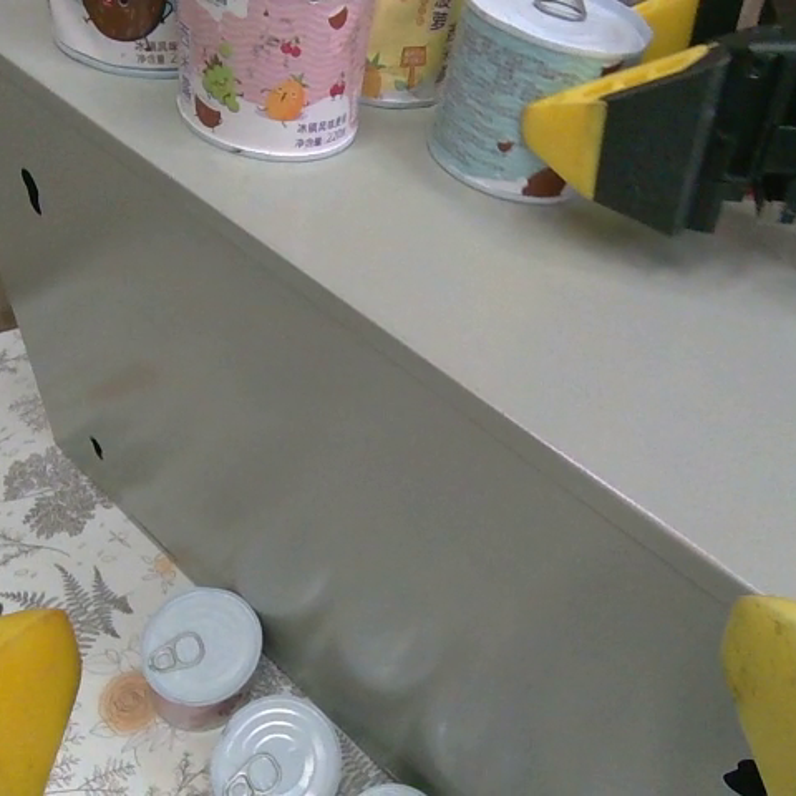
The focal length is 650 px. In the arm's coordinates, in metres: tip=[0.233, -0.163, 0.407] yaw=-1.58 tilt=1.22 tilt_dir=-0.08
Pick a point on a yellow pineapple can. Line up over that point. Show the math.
Yellow pineapple can: at (412, 32)
Going straight down, the gripper lands at: (358, 729)
Error right in the picture ≈ 0.011 m
Error up in the picture ≈ 0.270 m
Picture right, in the arm's axes = (cos(yaw), sin(yaw)) = (cos(-1.58), sin(-1.58)) = (-0.009, -1.000)
Picture up, in the arm's axes = (-sin(yaw), cos(yaw)) = (1.000, -0.009)
Move = error right × picture right + error up × picture up = 0.011 × (-0.009, -1.000) + 0.270 × (1.000, -0.009) = (0.270, -0.013) m
Target = tip + move = (0.233, -0.163) + (0.270, -0.013) = (0.503, -0.176) m
Distance to move = √(0.270² + (-0.013)²) = 0.270 m
Already lined up (within 0.02 m)? 0.270 ≥ 0.02, so no
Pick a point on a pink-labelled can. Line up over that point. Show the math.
Pink-labelled can: at (272, 67)
Going straight down, the gripper lands at: (358, 729)
Error right in the picture ≈ -0.042 m
Error up in the picture ≈ 0.203 m
Picture right, in the arm's axes = (cos(yaw), sin(yaw)) = (cos(-1.58), sin(-1.58)) = (-0.009, -1.000)
Picture up, in the arm's axes = (-sin(yaw), cos(yaw)) = (1.000, -0.009)
Move = error right × picture right + error up × picture up = -0.042 × (-0.009, -1.000) + 0.203 × (1.000, -0.009) = (0.203, 0.040) m
Target = tip + move = (0.233, -0.163) + (0.203, 0.040) = (0.436, -0.123) m
Distance to move = √(0.203² + 0.040²) = 0.207 m
Already lined up (within 0.02 m)? 0.207 ≥ 0.02, so no
